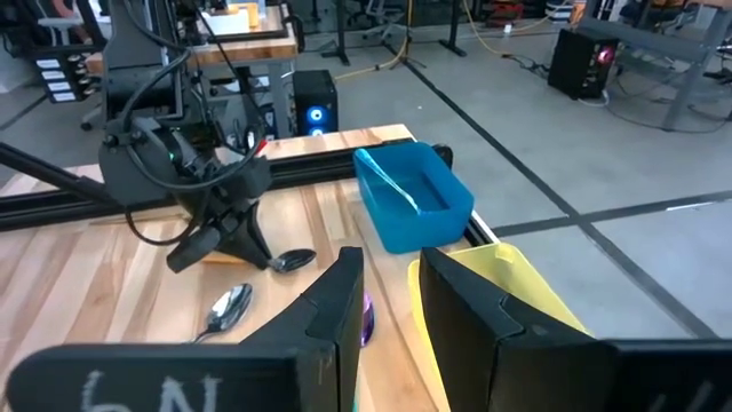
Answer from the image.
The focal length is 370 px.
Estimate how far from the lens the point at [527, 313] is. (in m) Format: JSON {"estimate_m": 0.068}
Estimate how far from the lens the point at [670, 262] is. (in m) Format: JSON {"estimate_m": 1.600}
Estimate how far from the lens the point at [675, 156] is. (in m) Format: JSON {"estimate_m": 2.329}
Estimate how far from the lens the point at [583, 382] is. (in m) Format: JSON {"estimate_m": 0.043}
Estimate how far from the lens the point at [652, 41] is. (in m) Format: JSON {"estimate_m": 2.661}
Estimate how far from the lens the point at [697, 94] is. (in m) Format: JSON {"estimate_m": 2.740}
